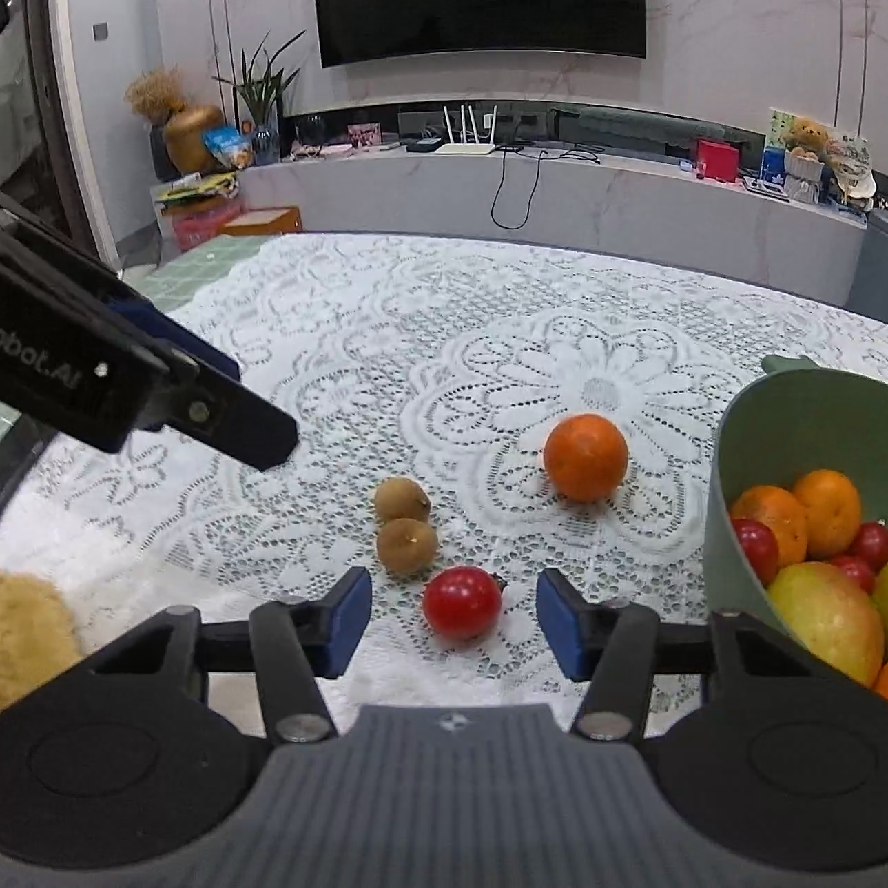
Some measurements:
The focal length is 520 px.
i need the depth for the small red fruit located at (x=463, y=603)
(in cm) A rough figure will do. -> Roughly 20 cm
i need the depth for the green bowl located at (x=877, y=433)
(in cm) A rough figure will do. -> Roughly 21 cm
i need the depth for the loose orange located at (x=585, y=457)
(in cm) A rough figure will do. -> Roughly 24 cm
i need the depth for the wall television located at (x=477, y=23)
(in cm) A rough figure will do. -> Roughly 130 cm
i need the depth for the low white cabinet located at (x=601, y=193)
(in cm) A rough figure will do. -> Roughly 145 cm
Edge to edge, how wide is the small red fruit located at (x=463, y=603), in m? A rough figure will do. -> Roughly 0.03 m
